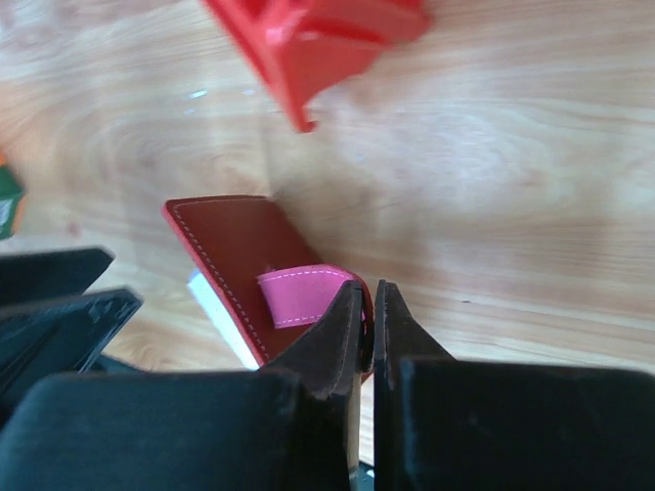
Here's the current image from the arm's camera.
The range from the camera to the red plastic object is 12.6 cm.
